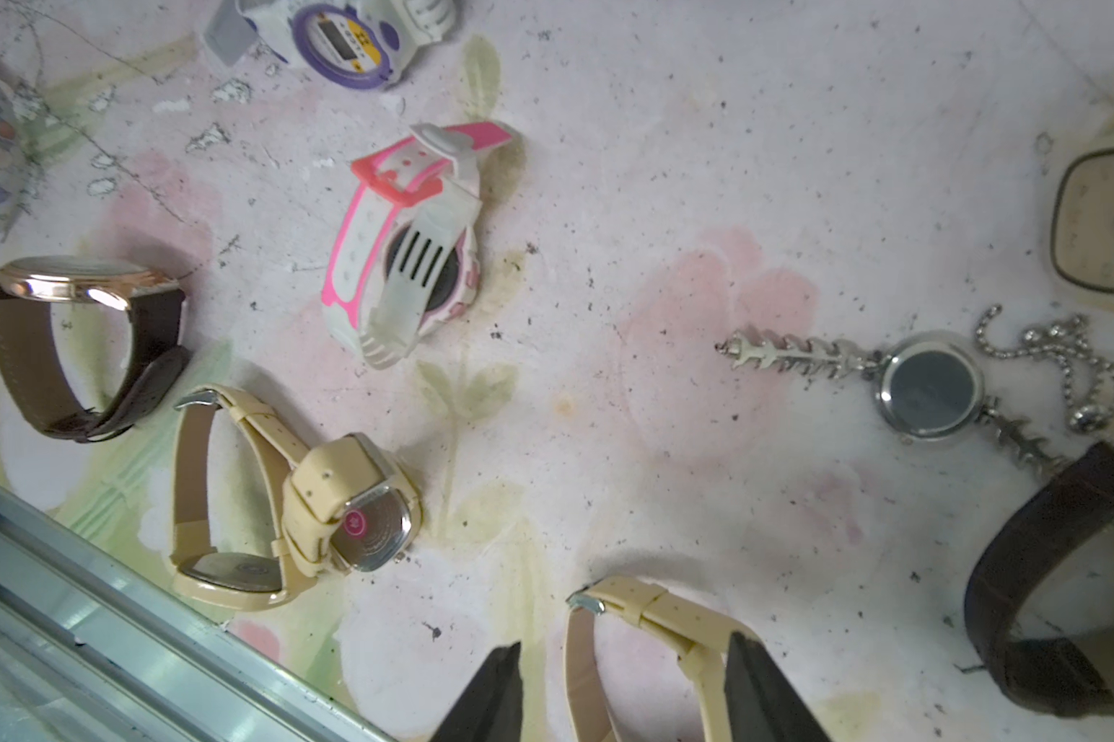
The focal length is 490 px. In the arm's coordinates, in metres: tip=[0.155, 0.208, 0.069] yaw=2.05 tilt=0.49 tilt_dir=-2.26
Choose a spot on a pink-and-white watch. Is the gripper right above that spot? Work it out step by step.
Pink-and-white watch: pixel (406, 250)
Spot straight below the gripper: (655, 581)
Gap right in the picture: about -0.080 m
Gap up in the picture: about 0.092 m
Picture right, in the arm's axes = (cos(yaw), sin(yaw)) = (cos(2.05), sin(2.05)) = (-0.461, 0.887)
Picture up, in the arm's axes = (-sin(yaw), cos(yaw)) = (-0.887, -0.461)
Move = gap right * picture right + gap up * picture up = -0.080 * (-0.461, 0.887) + 0.092 * (-0.887, -0.461) = (-0.045, -0.113) m
Goal = tip + move = (0.155, 0.208) + (-0.045, -0.113) = (0.110, 0.095) m
Distance to move = sqrt((-0.045)^2 + (-0.113)^2) = 0.122 m
Lined up (within 0.02 m)? 0.122 >= 0.02, so no
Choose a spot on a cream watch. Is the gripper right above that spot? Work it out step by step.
Cream watch: pixel (582, 691)
Spot straight below the gripper: (655, 581)
Gap right in the picture: about -0.024 m
Gap up in the picture: about -0.038 m
Picture right, in the arm's axes = (cos(yaw), sin(yaw)) = (cos(2.05), sin(2.05)) = (-0.461, 0.887)
Picture up, in the arm's axes = (-sin(yaw), cos(yaw)) = (-0.887, -0.461)
Move = gap right * picture right + gap up * picture up = -0.024 * (-0.461, 0.887) + (-0.038) * (-0.887, -0.461) = (0.045, -0.004) m
Goal = tip + move = (0.155, 0.208) + (0.045, -0.004) = (0.200, 0.204) m
Distance to move = sqrt(0.045^2 + (-0.004)^2) = 0.045 m
Lined up (within 0.02 m)? 0.045 >= 0.02, so no
